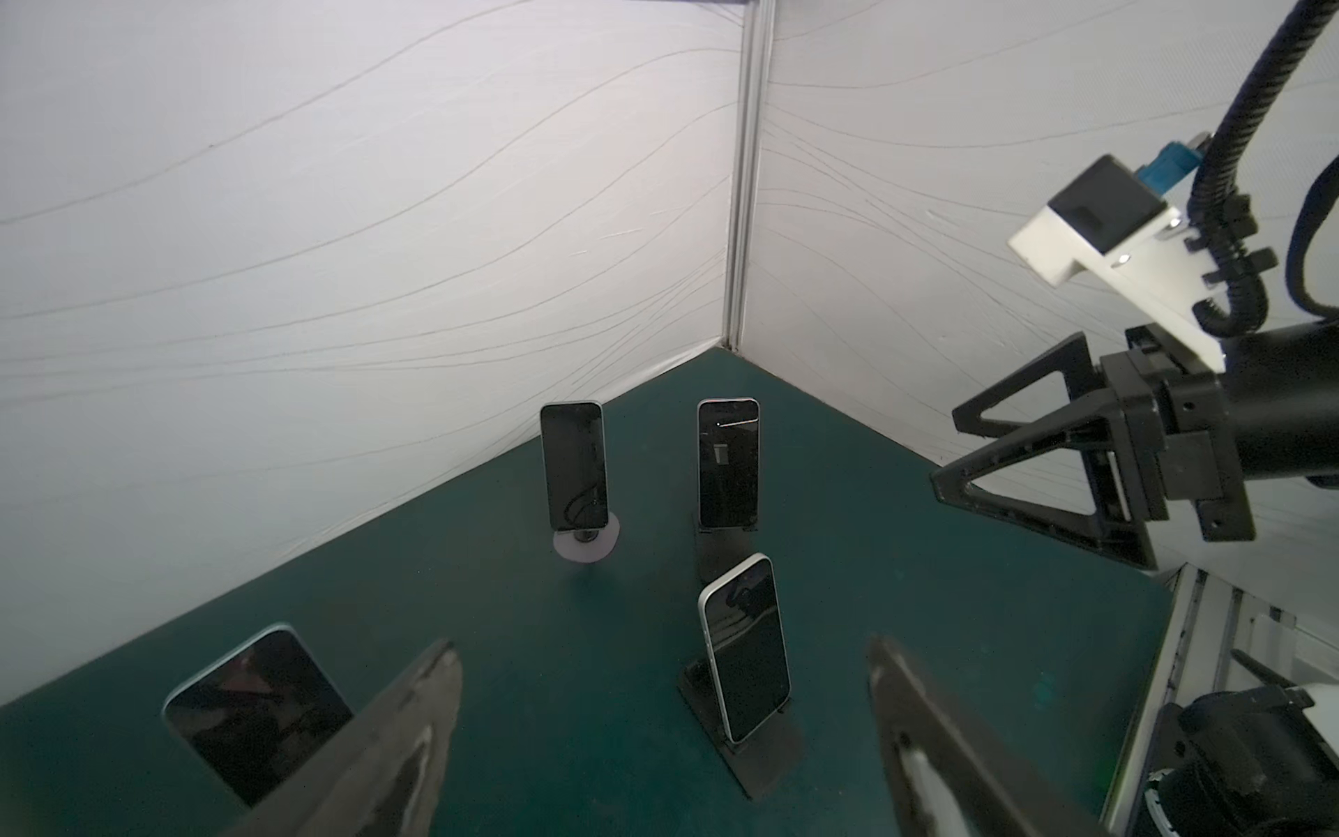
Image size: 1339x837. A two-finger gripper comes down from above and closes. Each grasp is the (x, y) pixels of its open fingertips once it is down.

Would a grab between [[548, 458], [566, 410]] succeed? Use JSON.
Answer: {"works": true}

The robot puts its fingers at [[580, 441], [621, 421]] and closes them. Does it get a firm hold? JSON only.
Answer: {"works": false, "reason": "slips"}

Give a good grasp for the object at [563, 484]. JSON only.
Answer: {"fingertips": [[535, 434], [609, 419]]}

